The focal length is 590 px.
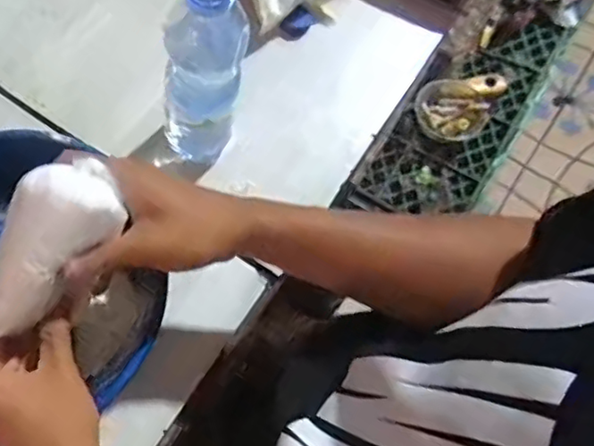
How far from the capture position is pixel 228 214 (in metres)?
0.408

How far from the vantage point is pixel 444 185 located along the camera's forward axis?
0.831 m

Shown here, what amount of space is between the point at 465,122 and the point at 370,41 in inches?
9.18

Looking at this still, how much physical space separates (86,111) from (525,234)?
1.574 ft

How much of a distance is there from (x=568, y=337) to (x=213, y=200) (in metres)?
0.225

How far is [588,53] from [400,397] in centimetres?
180.6

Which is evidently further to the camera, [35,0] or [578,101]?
[578,101]

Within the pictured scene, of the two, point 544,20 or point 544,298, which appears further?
point 544,20

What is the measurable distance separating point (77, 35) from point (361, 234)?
42.5cm

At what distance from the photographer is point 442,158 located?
0.840 metres

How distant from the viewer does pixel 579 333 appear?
27.6cm

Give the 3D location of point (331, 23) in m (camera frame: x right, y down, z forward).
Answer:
(0.033, -0.215, 0.654)

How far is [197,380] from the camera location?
0.527m

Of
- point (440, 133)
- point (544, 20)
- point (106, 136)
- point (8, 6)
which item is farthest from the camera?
point (544, 20)

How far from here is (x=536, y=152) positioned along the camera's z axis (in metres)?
1.721

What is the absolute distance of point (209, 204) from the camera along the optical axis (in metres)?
0.410

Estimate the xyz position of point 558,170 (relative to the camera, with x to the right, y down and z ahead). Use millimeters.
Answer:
(652, -141, 1721)

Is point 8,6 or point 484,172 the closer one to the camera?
point 8,6

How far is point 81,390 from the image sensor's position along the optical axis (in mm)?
385

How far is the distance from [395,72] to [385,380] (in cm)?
42.5

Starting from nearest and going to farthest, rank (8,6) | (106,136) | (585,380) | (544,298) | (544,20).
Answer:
(585,380), (544,298), (8,6), (106,136), (544,20)

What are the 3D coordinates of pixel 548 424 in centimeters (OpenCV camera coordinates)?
(9.2, 7.6, 25.6)

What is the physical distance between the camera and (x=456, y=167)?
842 mm
